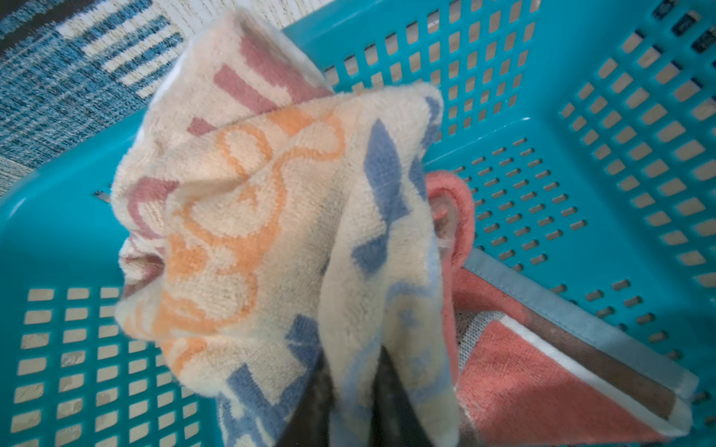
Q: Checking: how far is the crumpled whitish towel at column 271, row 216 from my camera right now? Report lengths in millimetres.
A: 84 millimetres
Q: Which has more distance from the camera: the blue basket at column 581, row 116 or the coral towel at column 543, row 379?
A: the blue basket
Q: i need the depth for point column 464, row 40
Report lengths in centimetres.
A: 12.8 centimetres
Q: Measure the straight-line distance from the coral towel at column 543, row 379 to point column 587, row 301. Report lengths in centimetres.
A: 5.2 centimetres
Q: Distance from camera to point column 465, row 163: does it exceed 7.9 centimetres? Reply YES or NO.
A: YES
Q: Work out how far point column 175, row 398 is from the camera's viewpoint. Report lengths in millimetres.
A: 155 millimetres
